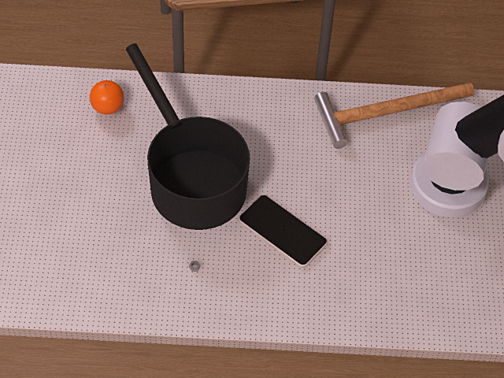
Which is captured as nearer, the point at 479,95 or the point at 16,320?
the point at 16,320

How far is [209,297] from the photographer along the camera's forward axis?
2.001 m

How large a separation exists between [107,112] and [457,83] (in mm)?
1527

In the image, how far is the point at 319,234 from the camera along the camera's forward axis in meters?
2.066

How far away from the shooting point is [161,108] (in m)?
2.092

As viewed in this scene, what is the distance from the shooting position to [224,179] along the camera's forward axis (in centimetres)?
212.7

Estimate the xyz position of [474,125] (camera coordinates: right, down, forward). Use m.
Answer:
(0.354, -0.101, 1.959)

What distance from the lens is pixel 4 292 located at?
1.993 m

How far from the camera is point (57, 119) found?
2.194 m

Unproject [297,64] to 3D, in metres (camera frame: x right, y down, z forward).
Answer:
(0.127, -0.349, 3.466)

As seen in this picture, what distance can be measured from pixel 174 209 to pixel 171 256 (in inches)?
3.11

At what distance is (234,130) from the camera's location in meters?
2.074

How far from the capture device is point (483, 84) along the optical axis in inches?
135.72

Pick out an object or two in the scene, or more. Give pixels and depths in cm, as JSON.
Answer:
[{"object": "pot", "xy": [194, 163], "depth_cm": 214.4}, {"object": "phone", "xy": [283, 231], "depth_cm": 206.7}]

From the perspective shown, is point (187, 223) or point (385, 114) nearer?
point (187, 223)

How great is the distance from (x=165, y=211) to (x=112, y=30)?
1557 mm

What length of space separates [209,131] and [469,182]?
449 millimetres

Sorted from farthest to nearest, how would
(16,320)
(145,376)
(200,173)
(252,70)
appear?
(252,70), (145,376), (200,173), (16,320)
